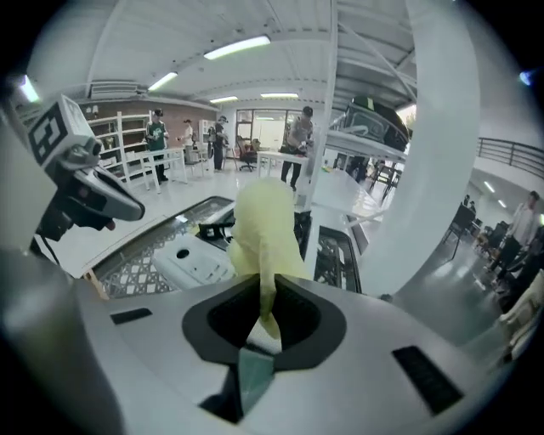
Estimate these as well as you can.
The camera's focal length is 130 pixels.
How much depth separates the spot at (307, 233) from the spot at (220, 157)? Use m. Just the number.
3.239
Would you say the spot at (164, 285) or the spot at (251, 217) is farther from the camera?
spot at (164, 285)
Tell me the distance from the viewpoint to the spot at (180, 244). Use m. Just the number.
0.211
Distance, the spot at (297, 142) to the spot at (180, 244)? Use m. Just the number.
2.510
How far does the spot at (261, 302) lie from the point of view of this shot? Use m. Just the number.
0.091
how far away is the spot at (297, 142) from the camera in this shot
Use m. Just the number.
2.194
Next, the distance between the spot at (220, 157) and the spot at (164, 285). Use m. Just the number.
3.977
